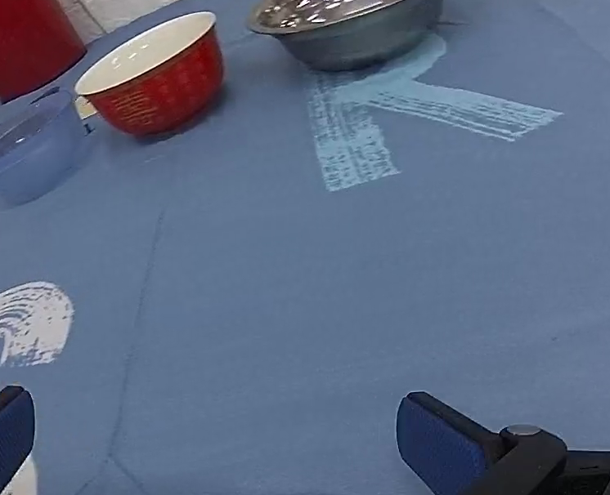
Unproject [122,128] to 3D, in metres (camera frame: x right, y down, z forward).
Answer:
(-0.122, -0.081, 0.393)

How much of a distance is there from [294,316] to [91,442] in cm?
9.1

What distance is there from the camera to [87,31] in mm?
788

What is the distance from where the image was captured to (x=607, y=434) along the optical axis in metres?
0.15

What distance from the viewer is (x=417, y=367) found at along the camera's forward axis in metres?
0.19

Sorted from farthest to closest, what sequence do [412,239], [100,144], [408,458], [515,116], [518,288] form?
[100,144] > [515,116] > [412,239] > [518,288] > [408,458]

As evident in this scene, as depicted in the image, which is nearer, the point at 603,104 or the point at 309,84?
the point at 603,104

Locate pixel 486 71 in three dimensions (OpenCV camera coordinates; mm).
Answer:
(101, -95, 315)

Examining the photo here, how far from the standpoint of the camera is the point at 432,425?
12.0cm

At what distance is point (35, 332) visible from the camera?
283 millimetres

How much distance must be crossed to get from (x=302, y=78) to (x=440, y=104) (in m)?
0.12

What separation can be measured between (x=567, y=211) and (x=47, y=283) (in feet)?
0.86

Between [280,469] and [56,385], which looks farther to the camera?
[56,385]

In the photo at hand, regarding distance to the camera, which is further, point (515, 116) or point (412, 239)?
point (515, 116)

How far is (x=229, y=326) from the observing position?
238 millimetres

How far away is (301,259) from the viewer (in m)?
0.25

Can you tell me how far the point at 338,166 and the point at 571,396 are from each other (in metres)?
0.17

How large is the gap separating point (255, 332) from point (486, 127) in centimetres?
14.4

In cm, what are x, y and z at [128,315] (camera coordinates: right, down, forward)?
(-7.8, 3.1, 26.5)

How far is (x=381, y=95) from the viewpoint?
0.34 meters

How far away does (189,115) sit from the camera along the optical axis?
0.40 metres

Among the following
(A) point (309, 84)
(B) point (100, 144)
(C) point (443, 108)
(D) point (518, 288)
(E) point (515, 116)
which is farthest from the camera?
(B) point (100, 144)

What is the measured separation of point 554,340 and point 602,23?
0.23 m
